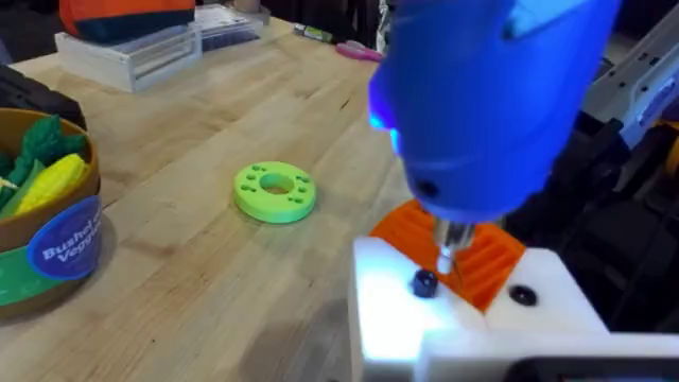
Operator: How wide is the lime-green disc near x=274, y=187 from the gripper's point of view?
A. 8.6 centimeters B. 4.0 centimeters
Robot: A. 8.6 centimeters
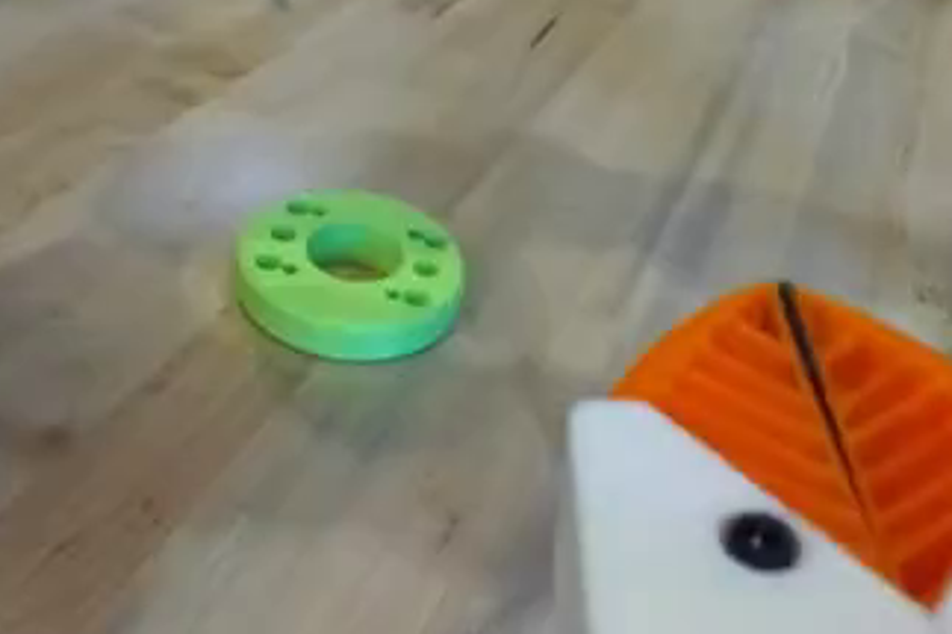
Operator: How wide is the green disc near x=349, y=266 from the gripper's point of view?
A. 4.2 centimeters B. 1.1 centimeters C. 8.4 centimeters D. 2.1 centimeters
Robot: C. 8.4 centimeters
